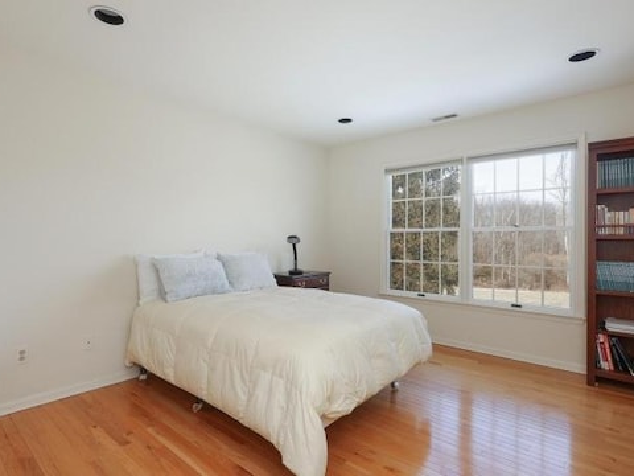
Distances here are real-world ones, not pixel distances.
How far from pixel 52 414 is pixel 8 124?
6.42 ft

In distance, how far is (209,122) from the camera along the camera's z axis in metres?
3.61

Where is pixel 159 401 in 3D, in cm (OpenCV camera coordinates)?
(-114, 118, 259)

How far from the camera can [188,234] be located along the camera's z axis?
3.42m

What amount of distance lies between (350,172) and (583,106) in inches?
96.5

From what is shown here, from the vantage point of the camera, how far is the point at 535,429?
231 cm

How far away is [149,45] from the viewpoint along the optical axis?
236 centimetres

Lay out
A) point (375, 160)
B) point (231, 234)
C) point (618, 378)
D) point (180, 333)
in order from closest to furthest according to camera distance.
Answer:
point (180, 333)
point (618, 378)
point (231, 234)
point (375, 160)

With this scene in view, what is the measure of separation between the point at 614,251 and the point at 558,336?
0.87 meters

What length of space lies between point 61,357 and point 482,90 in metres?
3.94

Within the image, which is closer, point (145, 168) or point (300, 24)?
point (300, 24)

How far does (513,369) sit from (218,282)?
8.93ft

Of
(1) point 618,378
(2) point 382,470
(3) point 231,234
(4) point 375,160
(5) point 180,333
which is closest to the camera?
(2) point 382,470

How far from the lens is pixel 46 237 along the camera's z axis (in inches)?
100.0

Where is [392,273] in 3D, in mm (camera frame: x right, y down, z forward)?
(922, 429, 4515)

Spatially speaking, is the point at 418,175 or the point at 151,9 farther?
the point at 418,175

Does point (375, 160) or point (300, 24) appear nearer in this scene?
point (300, 24)

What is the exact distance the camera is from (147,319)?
2760 mm

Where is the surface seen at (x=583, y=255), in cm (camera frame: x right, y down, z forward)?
(230, 16, 327)

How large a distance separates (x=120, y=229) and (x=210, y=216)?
0.89m

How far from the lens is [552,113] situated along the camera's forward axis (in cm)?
339

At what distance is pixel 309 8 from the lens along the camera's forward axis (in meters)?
2.01

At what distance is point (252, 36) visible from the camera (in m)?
2.27
